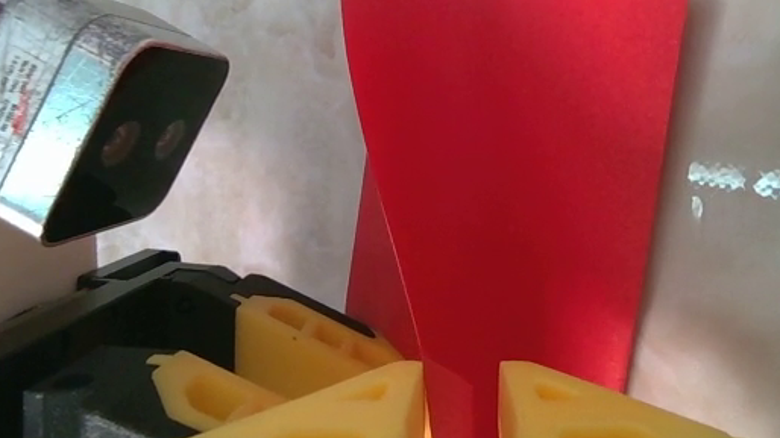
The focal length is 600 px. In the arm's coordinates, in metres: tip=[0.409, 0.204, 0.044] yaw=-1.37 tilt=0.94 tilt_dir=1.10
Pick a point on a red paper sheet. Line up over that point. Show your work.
Red paper sheet: at (512, 103)
Where the gripper would land: (580, 355)
Offset right in the picture ≈ -0.014 m
Offset up in the picture ≈ 0.051 m
Picture right, in the arm's axes = (cos(yaw), sin(yaw)) = (cos(-1.37), sin(-1.37)) = (0.199, -0.980)
Picture up, in the arm's axes = (-sin(yaw), cos(yaw)) = (0.980, 0.199)
Move = offset right × picture right + offset up × picture up = -0.014 × (0.199, -0.980) + 0.051 × (0.980, 0.199) = (0.047, 0.024) m
Target = tip + move = (0.409, 0.204) + (0.047, 0.024) = (0.456, 0.228) m
Distance to move = √(0.047² + 0.024²) = 0.053 m
Lined up before the move (within 0.02 m)? 0.053 ≥ 0.02, so no
